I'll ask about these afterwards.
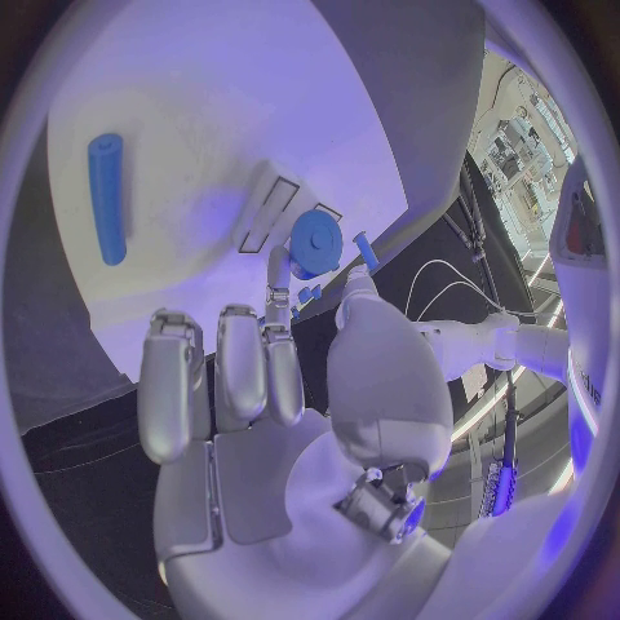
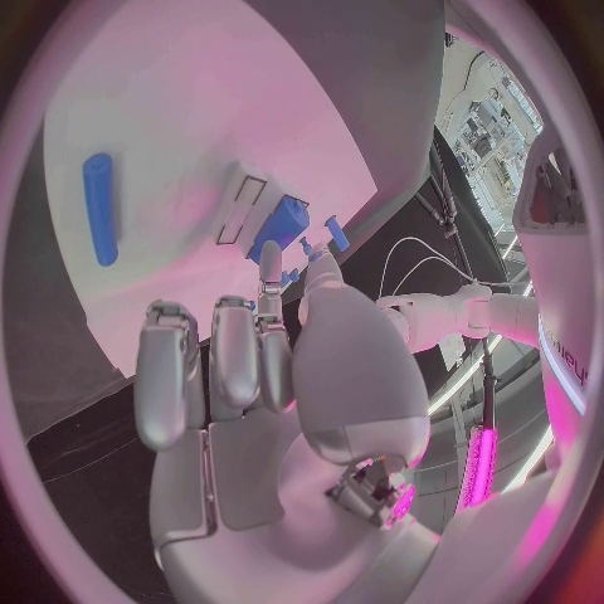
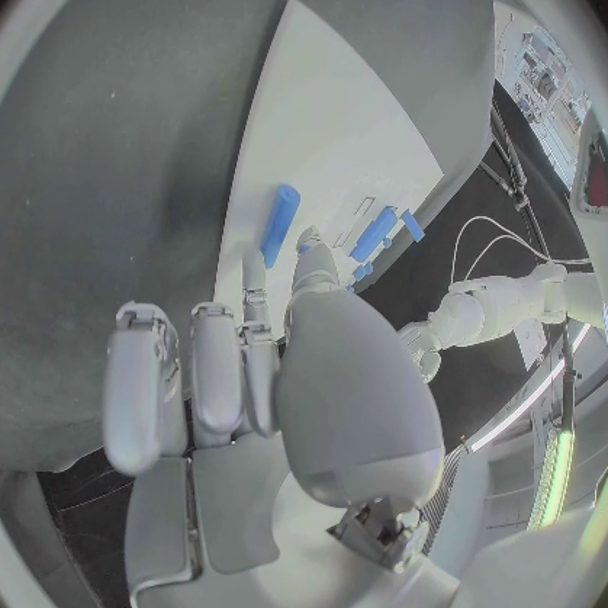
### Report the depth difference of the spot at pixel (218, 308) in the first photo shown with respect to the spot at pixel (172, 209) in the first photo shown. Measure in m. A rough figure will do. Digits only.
0.12

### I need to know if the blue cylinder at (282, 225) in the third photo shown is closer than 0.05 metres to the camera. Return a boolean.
False

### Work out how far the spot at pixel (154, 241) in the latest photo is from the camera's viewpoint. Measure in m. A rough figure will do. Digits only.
0.08

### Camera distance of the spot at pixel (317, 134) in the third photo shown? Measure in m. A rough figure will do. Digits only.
0.09

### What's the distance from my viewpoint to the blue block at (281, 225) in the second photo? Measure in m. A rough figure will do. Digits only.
0.13

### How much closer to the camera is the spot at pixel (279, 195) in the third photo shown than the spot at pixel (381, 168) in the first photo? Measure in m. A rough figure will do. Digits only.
0.04

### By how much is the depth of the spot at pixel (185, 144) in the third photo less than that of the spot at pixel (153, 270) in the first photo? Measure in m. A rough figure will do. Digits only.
0.03

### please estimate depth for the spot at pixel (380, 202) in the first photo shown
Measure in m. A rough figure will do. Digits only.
0.19

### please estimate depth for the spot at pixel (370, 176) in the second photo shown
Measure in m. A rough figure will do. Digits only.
0.21

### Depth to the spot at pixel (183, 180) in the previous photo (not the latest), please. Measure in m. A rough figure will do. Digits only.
0.08

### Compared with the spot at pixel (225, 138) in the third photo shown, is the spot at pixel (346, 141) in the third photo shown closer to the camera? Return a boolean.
False

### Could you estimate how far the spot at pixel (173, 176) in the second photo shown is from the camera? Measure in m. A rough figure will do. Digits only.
0.07

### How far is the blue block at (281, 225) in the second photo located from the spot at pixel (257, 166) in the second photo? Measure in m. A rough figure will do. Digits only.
0.04

